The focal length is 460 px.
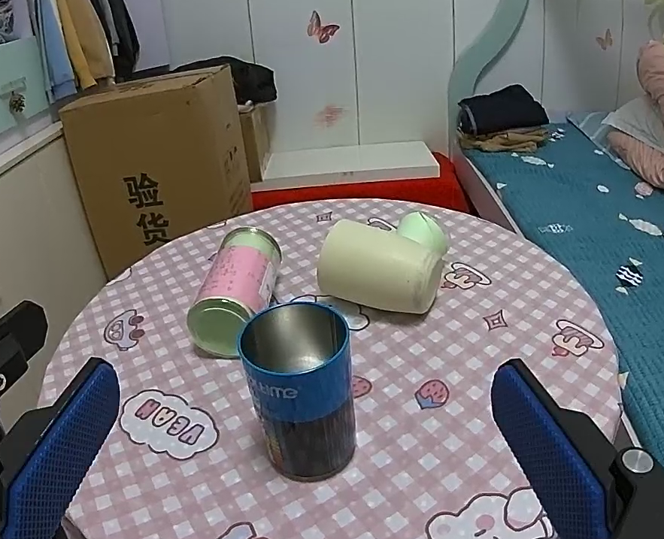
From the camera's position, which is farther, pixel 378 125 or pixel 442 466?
pixel 378 125

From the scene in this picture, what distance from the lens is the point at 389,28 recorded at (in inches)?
62.29

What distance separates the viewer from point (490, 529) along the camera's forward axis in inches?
9.89

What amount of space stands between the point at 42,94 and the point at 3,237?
20.25 inches

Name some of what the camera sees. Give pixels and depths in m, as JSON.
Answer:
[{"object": "small green cup", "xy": [422, 230], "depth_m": 0.473}, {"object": "cardboard box", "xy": [167, 158], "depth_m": 1.129}, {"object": "cream cup", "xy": [381, 267], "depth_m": 0.417}, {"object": "round table", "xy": [377, 497], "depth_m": 0.285}, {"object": "blue tin cup", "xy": [302, 392], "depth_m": 0.250}, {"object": "pink-and-green tin", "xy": [236, 290], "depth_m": 0.393}]

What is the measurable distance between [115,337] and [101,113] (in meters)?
0.854

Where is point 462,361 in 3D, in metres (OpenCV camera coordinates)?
(0.113, 0.080, 0.385)

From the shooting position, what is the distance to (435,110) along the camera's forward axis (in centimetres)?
175.7

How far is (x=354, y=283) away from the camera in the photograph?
1.412 feet

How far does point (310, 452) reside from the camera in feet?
0.918

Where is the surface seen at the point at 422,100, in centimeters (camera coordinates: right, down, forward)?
(36.6, -66.5, 173.7)

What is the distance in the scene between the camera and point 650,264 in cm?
91.7

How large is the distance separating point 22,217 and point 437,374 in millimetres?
1038

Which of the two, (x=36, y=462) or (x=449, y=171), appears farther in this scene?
(x=449, y=171)

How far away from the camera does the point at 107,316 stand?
0.475 metres

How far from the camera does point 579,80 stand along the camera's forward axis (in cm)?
164.8

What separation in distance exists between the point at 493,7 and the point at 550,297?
1549 millimetres

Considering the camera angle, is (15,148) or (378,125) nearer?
(15,148)
